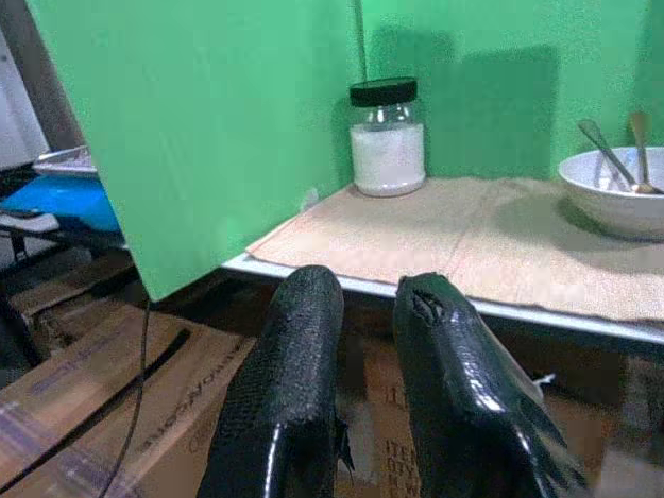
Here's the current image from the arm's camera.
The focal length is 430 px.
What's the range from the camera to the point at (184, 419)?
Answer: 54.5 cm
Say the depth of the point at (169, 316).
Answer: 73.4 cm
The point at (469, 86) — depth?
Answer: 59.0 cm
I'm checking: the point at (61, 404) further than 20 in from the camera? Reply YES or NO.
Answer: YES
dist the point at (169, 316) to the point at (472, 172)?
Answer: 54.3 cm
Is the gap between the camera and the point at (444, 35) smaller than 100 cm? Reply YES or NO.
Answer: YES
